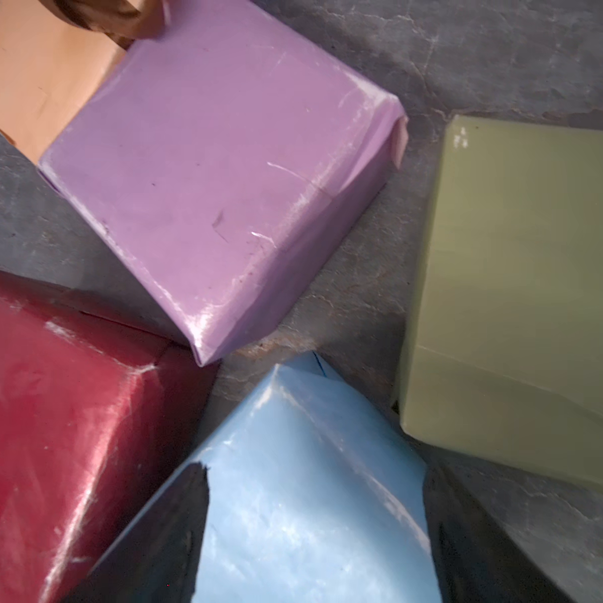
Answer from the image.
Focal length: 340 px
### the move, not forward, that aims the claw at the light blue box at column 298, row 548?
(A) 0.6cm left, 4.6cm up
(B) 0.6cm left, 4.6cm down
(B)

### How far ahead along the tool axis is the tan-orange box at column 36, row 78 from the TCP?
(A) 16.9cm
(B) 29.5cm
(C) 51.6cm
(A)

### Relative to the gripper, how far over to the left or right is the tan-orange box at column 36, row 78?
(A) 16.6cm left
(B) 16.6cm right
(A)

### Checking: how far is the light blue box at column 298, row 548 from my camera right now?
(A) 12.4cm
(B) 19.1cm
(A)

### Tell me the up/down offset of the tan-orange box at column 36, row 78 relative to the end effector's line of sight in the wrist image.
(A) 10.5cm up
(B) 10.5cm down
(A)

